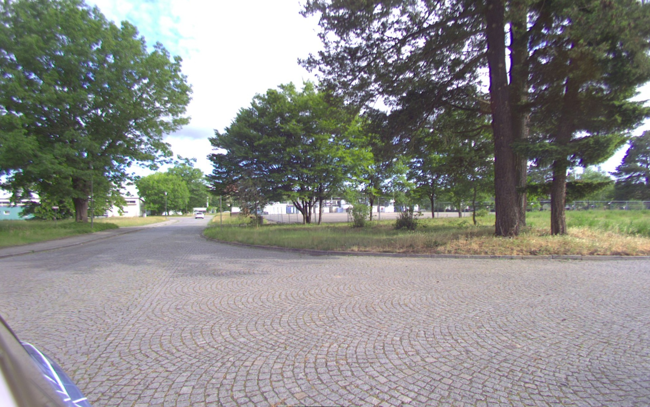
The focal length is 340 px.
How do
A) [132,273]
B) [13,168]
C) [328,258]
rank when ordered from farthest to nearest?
[13,168] > [328,258] > [132,273]

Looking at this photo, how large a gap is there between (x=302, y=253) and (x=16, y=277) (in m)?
8.35

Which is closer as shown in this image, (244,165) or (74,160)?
(74,160)

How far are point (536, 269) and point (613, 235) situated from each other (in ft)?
23.8

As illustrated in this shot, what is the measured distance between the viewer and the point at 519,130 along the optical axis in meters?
15.1

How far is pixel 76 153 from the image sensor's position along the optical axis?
22263 millimetres

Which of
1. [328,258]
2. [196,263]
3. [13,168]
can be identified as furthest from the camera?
[13,168]

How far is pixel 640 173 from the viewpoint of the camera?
7543 centimetres

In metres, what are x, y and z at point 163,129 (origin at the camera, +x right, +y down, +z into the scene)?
(-13.22, -6.00, 28.55)

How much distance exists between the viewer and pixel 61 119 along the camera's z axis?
24.7 metres

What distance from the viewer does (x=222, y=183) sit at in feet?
83.2

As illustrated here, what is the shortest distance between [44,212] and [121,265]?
50.3m

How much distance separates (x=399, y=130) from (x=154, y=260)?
9869 millimetres

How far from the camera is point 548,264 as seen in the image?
10.0m

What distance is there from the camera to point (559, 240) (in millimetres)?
11428

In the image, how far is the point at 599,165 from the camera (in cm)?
1093

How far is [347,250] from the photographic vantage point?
41.1ft

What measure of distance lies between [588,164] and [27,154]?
28380 mm

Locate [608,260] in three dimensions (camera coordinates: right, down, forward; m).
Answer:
(8.81, 1.73, 10.30)

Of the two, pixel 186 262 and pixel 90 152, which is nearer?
pixel 186 262

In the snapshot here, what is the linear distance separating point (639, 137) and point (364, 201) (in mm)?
19980

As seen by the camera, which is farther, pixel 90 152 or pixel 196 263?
pixel 90 152

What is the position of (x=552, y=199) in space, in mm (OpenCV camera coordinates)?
(8799, -90, 12772)
